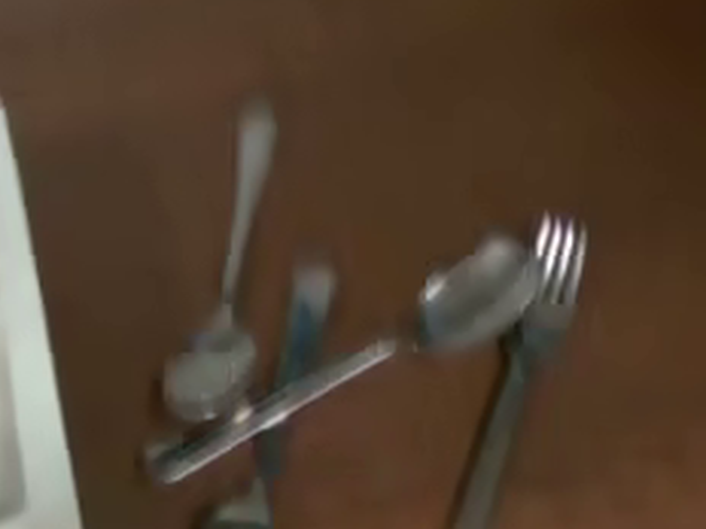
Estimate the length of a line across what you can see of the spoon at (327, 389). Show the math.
Actual size ≈ 17.7 cm
Edges: (192, 474), (533, 261)
Apparent size = √((533 - 192)² + (474 - 261)²) = 402 px
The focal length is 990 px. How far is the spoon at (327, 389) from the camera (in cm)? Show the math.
Distance from the camera = focal length × actual size / apparent size = 990 × 17.7 / 402 = 43.6 cm
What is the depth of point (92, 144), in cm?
51.0
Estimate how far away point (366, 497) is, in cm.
40.0
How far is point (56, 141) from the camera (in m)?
0.513
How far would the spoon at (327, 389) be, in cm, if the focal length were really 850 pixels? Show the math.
Distance from the camera = focal length × actual size / apparent size = 850 × 17.7 / 402 = 37.4 cm
